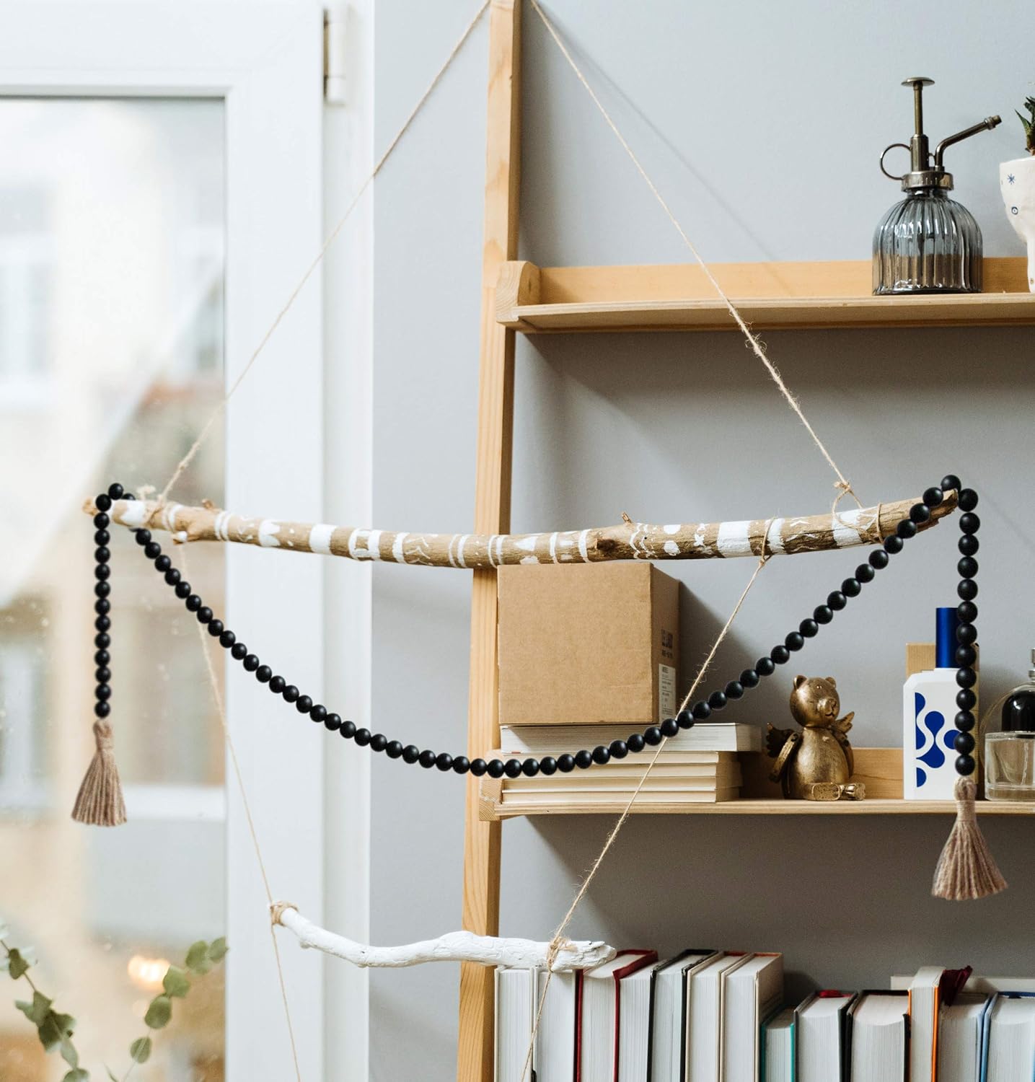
the cardboard box depth estimate (meters): 1.40
bigger object the driftwood branch at (539, 544) | the jute tassel at (966, 855): driftwood branch
the small brass object length estimate (meters): 0.09
